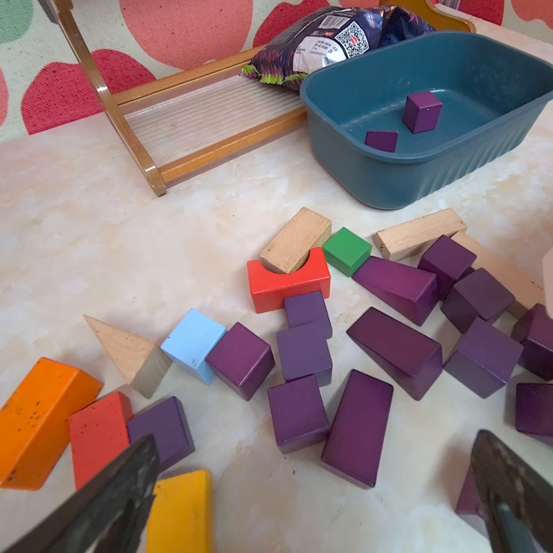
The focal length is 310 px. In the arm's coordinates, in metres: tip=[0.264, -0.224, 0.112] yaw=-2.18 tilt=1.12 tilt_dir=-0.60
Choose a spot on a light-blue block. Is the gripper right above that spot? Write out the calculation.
Light-blue block: pixel (198, 332)
Going straight down, the gripper lands at: (315, 480)
Gap right in the picture ≈ -0.073 m
Gap up in the picture ≈ 0.072 m
Picture right, in the arm's axes = (cos(yaw), sin(yaw)) = (cos(-2.18), sin(-2.18)) = (-0.572, -0.820)
Picture up, in the arm's axes = (-sin(yaw), cos(yaw)) = (0.820, -0.572)
Move = gap right × picture right + gap up × picture up = -0.073 × (-0.572, -0.820) + 0.072 × (0.820, -0.572) = (0.101, 0.019) m
Target = tip + move = (0.264, -0.224) + (0.101, 0.019) = (0.365, -0.205) m
Length of the move = √(0.101² + 0.019²) = 0.103 m
Lined up (within 0.02 m)? 0.103 ≥ 0.02, so no
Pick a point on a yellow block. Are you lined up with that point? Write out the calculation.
Yellow block: pixel (179, 523)
Going straight down, the gripper lands at: (315, 480)
Gap right in the picture ≈ -0.068 m
Gap up in the picture ≈ -0.018 m
Picture right, in the arm's axes = (cos(yaw), sin(yaw)) = (cos(-2.18), sin(-2.18)) = (-0.572, -0.820)
Picture up, in the arm's axes = (-sin(yaw), cos(yaw)) = (0.820, -0.572)
Move = gap right × picture right + gap up × picture up = -0.068 × (-0.572, -0.820) + (-0.018) × (0.820, -0.572) = (0.024, 0.066) m
Target = tip + move = (0.264, -0.224) + (0.024, 0.066) = (0.288, -0.158) m
Length of the move = √(0.024² + 0.066²) = 0.070 m
Lined up (within 0.02 m)? 0.070 ≥ 0.02, so no
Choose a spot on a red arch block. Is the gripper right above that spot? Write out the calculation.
Red arch block: pixel (272, 286)
Going straight down, the gripper lands at: (315, 480)
Gap right in the picture ≈ -0.029 m
Gap up in the picture ≈ 0.106 m
Picture right, in the arm's axes = (cos(yaw), sin(yaw)) = (cos(-2.18), sin(-2.18)) = (-0.572, -0.820)
Picture up, in the arm's axes = (-sin(yaw), cos(yaw)) = (0.820, -0.572)
Move = gap right × picture right + gap up × picture up = -0.029 × (-0.572, -0.820) + 0.106 × (0.820, -0.572) = (0.104, -0.037) m
Target = tip + move = (0.264, -0.224) + (0.104, -0.037) = (0.368, -0.261) m
Length of the move = √(0.104² + (-0.037)²) = 0.110 m
Lined up (within 0.02 m)? 0.110 ≥ 0.02, so no
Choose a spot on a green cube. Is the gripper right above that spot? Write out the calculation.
Green cube: pixel (349, 250)
Going straight down, the gripper lands at: (315, 480)
Gap right in the picture ≈ 0.029 m
Gap up in the picture ≈ 0.144 m
Picture right, in the arm's axes = (cos(yaw), sin(yaw)) = (cos(-2.18), sin(-2.18)) = (-0.572, -0.820)
Picture up, in the arm's axes = (-sin(yaw), cos(yaw)) = (0.820, -0.572)
Move = gap right × picture right + gap up × picture up = 0.029 × (-0.572, -0.820) + 0.144 × (0.820, -0.572) = (0.101, -0.106) m
Target = tip + move = (0.264, -0.224) + (0.101, -0.106) = (0.365, -0.330) m
Length of the move = √(0.101² + (-0.106)²) = 0.146 m
Lined up (within 0.02 m)? 0.146 ≥ 0.02, so no
